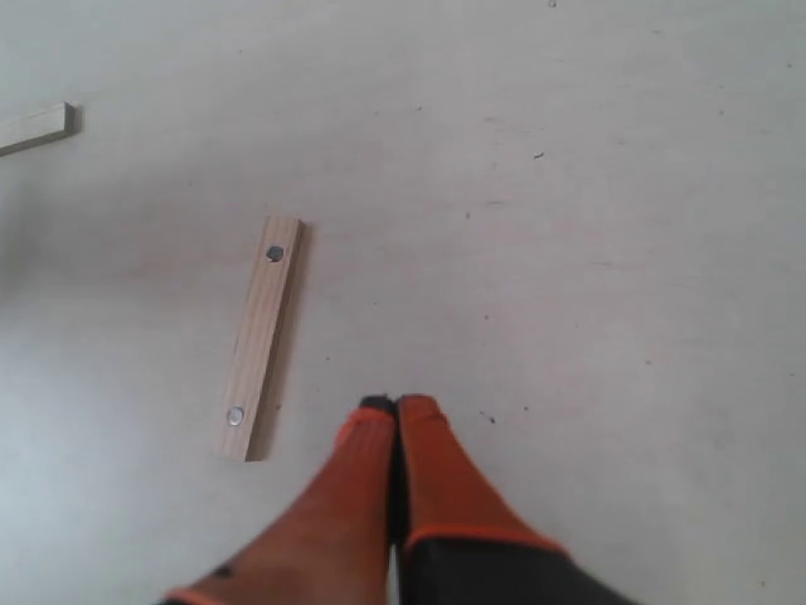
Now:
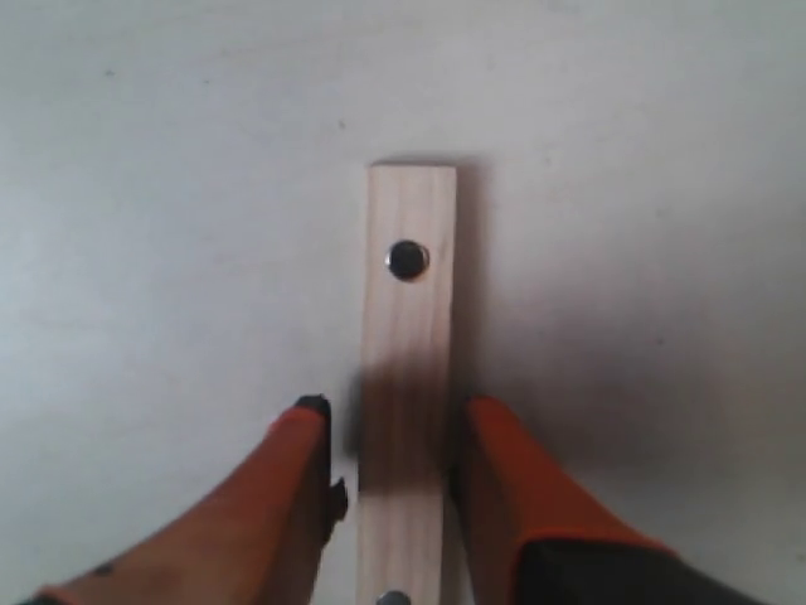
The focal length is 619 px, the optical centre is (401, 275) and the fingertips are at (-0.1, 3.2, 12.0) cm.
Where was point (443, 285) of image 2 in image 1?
[284, 269]
